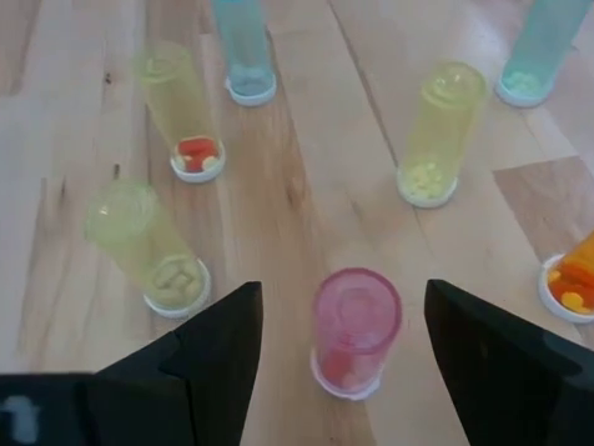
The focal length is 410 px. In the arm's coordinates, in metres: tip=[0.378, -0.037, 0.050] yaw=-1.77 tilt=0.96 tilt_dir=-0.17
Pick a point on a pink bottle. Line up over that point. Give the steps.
Pink bottle: pixel (356, 304)
Spot straight below the gripper: (348, 299)
Error right in the image ≈ 0.001 m
Error up in the image ≈ -0.005 m
Image right, in the arm's axes = (cos(yaw), sin(yaw)) = (cos(-1.77), sin(-1.77)) = (-0.198, -0.980)
Image up, in the arm's axes = (-sin(yaw), cos(yaw)) = (0.980, -0.198)
Move = error right * image right + error up * image up = 0.001 * (-0.198, -0.980) + (-0.005) * (0.980, -0.198) = (-0.005, 0.000) m
Goal = tip + move = (0.378, -0.037) + (-0.005, 0.000) = (0.373, -0.037) m
Distance to move = sqrt((-0.005)^2 + 0.000^2) = 0.005 m
Already lined up (within 0.02 m)? 0.005 < 0.02, so yes
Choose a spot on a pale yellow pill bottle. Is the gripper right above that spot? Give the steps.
Pale yellow pill bottle: pixel (453, 88)
Spot straight below the gripper: (348, 299)
Error right in the image ≈ 0.040 m
Error up in the image ≈ 0.074 m
Image right, in the arm's axes = (cos(yaw), sin(yaw)) = (cos(-1.77), sin(-1.77)) = (-0.198, -0.980)
Image up, in the arm's axes = (-sin(yaw), cos(yaw)) = (0.980, -0.198)
Move = error right * image right + error up * image up = 0.040 * (-0.198, -0.980) + 0.074 * (0.980, -0.198) = (0.065, -0.054) m
Goal = tip + move = (0.378, -0.037) + (0.065, -0.054) = (0.443, -0.091) m
Distance to move = sqrt(0.065^2 + (-0.054)^2) = 0.085 m
Lined up (within 0.02 m)? 0.085 >= 0.02, so no
